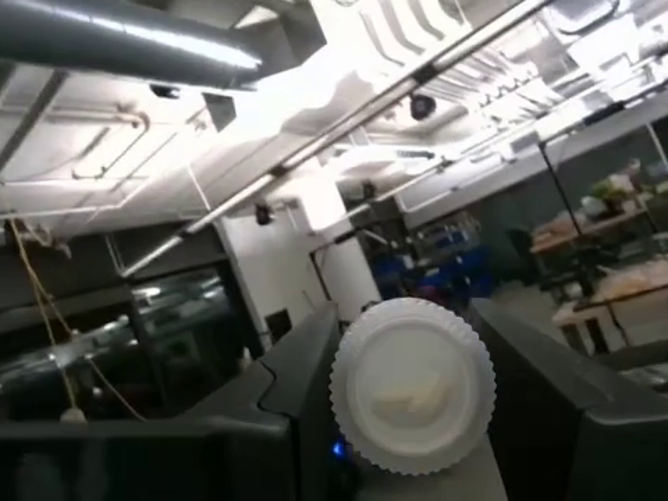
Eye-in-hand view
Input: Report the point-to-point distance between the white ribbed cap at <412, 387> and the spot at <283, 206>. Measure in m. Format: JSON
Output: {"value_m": 5.40}
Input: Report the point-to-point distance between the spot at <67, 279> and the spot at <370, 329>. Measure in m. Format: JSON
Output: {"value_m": 5.38}
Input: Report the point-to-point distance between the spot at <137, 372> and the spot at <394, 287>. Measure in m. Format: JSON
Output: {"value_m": 2.80}
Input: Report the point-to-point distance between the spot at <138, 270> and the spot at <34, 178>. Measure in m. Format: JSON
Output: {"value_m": 1.67}
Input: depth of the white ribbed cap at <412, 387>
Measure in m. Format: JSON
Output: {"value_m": 0.08}
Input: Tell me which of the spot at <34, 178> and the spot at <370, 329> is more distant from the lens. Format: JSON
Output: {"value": "spot at <34, 178>"}
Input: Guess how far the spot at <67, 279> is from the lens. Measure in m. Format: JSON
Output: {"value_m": 4.73}
